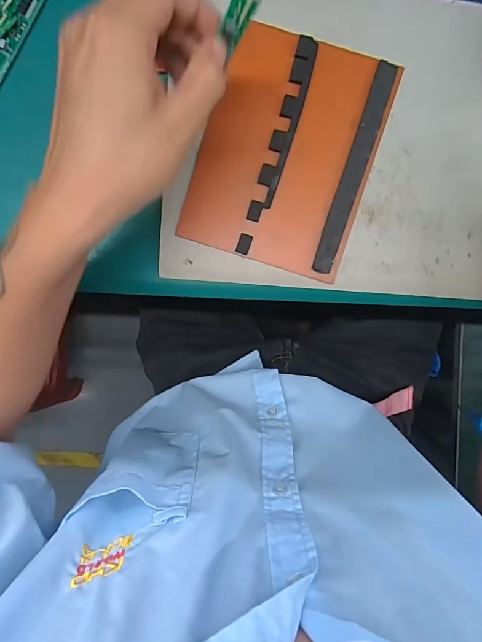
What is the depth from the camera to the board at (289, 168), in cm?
29.5
